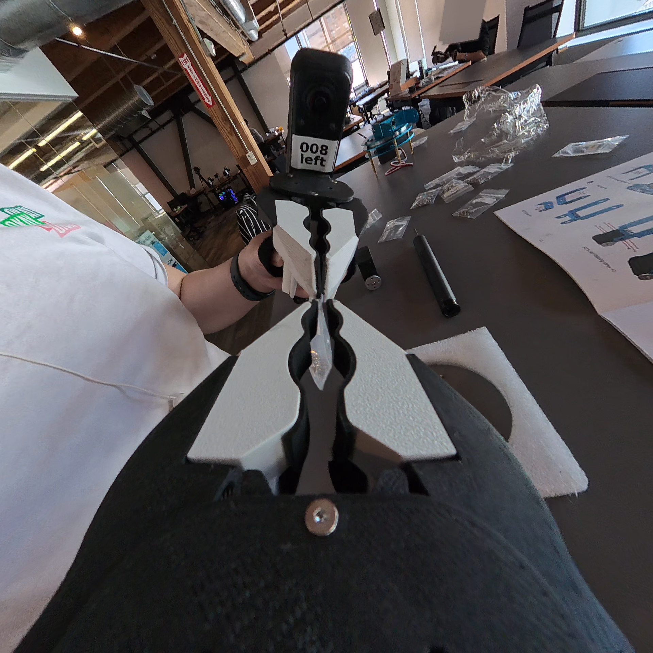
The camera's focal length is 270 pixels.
At what distance from the camera does pixel 6,117 appear? In cm, please. Roughly is fine. Just the number.
280
At what distance from the camera does pixel 0,571 appear? In cm, please. Roughly is fine. Just the number.
15
At what distance from the camera does pixel 116,355 appear? In cm, please. Roughly is fine. Just the number.
23
